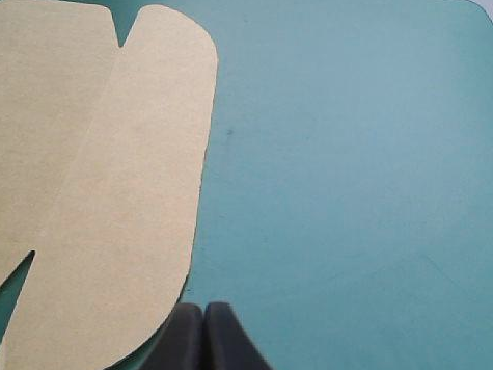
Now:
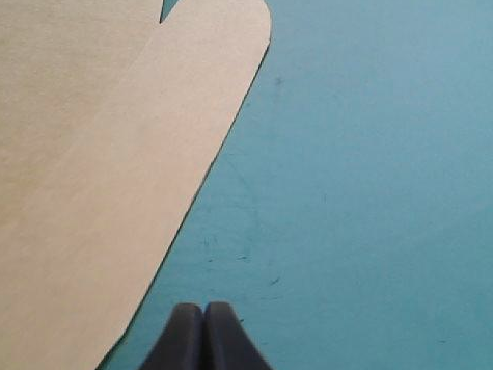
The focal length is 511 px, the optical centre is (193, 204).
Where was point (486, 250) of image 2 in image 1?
[404, 296]
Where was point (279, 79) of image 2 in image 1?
[232, 130]
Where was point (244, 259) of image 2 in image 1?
[189, 290]
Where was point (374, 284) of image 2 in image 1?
[305, 320]
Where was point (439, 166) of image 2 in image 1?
[368, 219]
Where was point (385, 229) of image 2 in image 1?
[318, 271]
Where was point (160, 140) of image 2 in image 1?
[118, 175]
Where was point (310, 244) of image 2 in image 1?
[251, 280]
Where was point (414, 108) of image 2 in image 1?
[349, 167]
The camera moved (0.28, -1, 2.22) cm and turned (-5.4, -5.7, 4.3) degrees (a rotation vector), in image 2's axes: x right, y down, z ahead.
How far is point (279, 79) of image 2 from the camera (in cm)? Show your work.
In image 1: (232, 130)
Lens distortion: small
With the camera's turn undone = (232, 130) rotated by (5.4, 5.7, -4.3) degrees = (277, 74)
Disparity in y = 74 − 79 = -5 px, too small to triangulate
Estimated depth ≈ 40.8 cm
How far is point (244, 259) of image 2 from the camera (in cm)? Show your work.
In image 1: (189, 290)
Lens distortion: small
With the camera's turn undone = (189, 290) rotated by (5.4, 5.7, -4.3) degrees = (244, 240)
Disparity in y = 240 − 259 = -19 px
Pixels from centre = 240 − 204 = 36 px
Depth = (focal length × move down − pixels from centre × move ahead) ÷ disparity = (511 × (-1) − 36 × 2.22) ÷ (-19) = (-511 − 79.92) ÷ (-19) = -590.92 ÷ (-19) = 31.1 cm
